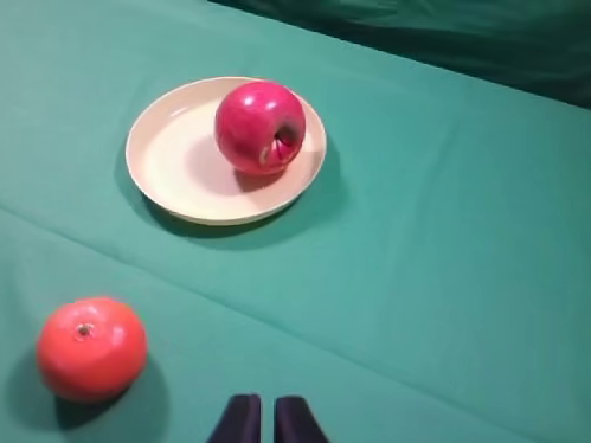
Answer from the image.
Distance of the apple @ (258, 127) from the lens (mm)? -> Looks like 477 millimeters.
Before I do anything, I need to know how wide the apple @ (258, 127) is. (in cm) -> Just about 7.9 centimeters.
